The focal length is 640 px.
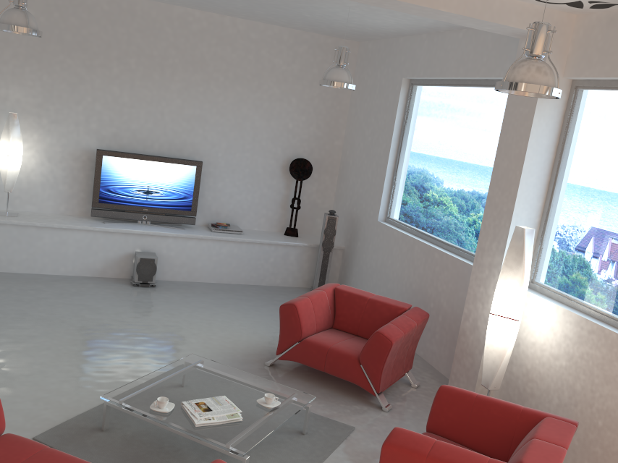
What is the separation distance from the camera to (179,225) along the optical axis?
8791 millimetres

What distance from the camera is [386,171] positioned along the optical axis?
320 inches

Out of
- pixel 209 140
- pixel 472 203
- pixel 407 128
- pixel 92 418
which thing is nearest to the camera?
pixel 92 418

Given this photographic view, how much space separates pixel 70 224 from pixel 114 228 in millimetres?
522

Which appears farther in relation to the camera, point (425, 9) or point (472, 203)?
point (472, 203)

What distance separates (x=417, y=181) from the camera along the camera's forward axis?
7631 millimetres

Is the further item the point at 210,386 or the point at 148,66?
the point at 148,66

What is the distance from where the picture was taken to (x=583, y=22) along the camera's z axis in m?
5.18

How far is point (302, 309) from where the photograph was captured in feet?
19.5

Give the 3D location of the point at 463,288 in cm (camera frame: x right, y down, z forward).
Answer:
(153, 56, 640)

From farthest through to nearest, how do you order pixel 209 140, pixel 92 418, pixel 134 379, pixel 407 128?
pixel 209 140
pixel 407 128
pixel 134 379
pixel 92 418

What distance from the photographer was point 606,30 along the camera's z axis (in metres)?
4.95

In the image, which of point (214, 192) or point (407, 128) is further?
point (214, 192)

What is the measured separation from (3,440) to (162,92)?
5758 millimetres

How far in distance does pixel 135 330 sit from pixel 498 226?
3.67m

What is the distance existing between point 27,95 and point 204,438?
221 inches

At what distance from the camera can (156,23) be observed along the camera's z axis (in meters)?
8.22

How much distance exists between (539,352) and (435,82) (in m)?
3.44

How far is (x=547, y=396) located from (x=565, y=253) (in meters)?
1.18

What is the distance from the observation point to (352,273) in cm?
880

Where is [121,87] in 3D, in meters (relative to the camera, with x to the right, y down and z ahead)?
(-2.41, -1.85, 8.25)

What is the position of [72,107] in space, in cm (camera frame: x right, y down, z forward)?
(-300, -157, 809)

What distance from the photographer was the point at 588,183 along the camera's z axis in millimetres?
5162
